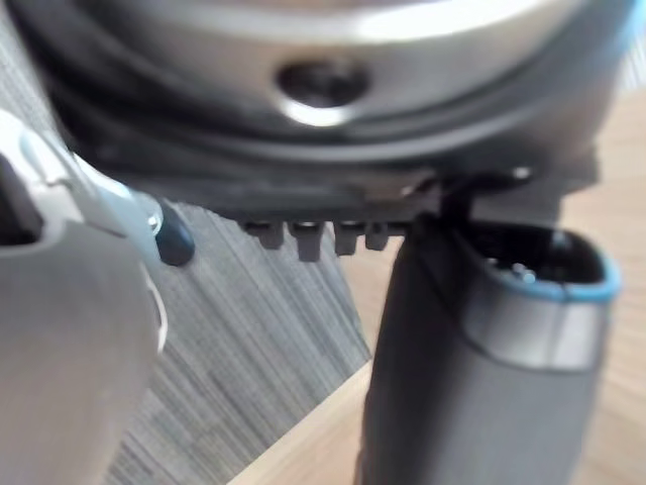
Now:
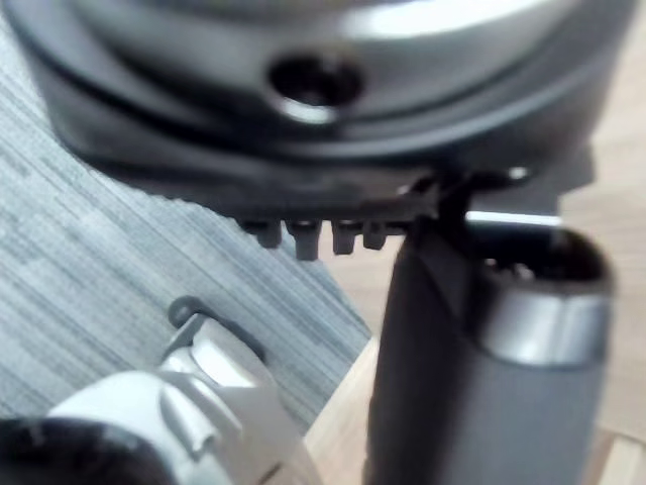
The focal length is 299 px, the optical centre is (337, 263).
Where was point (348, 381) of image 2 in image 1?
[340, 394]
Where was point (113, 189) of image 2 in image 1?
hidden
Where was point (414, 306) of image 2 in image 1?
on the gripper
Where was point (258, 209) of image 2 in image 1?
on the gripper
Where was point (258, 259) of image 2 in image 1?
[296, 269]
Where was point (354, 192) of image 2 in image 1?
on the gripper
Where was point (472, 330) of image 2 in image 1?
on the gripper
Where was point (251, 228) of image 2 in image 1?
on the gripper
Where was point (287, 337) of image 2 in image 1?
[299, 344]
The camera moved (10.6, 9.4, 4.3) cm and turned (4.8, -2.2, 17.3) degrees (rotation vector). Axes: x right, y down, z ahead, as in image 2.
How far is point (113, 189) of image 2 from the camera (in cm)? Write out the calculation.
Match in image 1: hidden, so can't triangulate
Estimated depth: about 50.3 cm
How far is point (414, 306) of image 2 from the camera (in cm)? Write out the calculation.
Match in image 1: it moves with the camera, so can't triangulate
Estimated depth: about 6.0 cm
